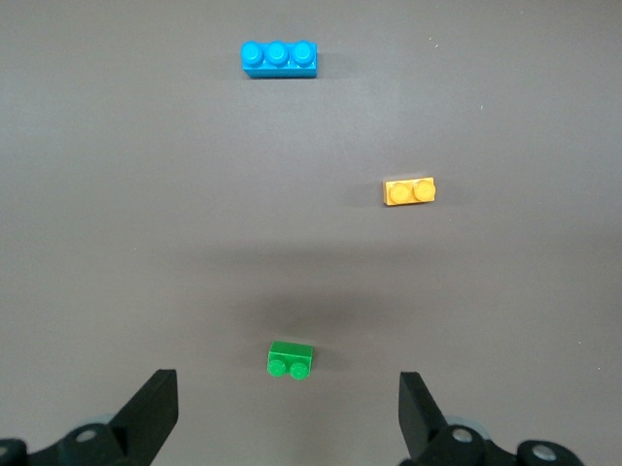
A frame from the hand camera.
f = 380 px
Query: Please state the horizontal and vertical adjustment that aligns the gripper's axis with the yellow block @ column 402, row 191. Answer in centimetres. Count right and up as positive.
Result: 12.4, 9.2
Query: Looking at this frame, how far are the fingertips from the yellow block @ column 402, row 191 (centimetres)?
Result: 36.5
